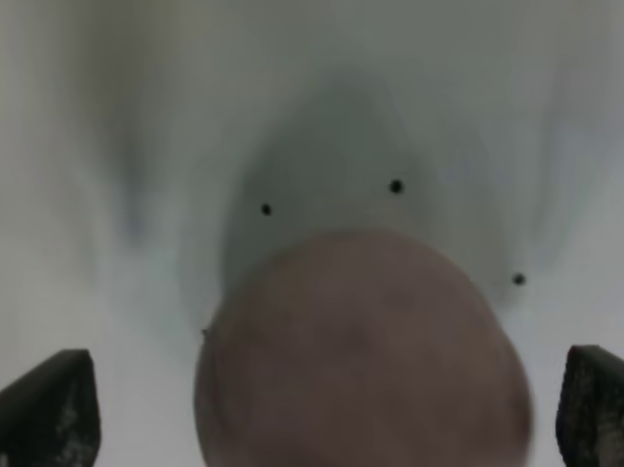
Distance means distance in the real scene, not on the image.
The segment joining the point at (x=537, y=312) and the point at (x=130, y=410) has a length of 9.6 centimeters.
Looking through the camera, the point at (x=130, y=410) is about 14.6 centimeters away.
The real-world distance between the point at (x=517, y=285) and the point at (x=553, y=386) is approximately 2.7 centimeters.
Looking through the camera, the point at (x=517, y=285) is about 13.1 centimeters away.
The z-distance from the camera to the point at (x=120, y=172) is 12.8 centimeters.
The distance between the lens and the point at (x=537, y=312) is 13.3 centimeters.
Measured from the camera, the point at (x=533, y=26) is 11.5 centimeters away.
